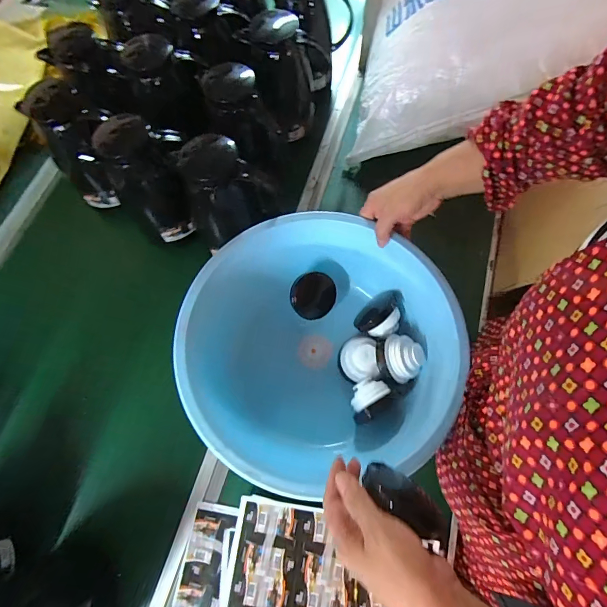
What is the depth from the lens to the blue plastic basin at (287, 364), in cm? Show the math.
Edge pixels: (172, 356), (469, 356)
Real size across the view ≈ 43.5 cm
Size in pixels = 469 − 172 = 297 px
Focal length ≈ 360 px
Depth = focal length × real size / size in pixels = 360 × 43.5 / 297 = 52.7 cm
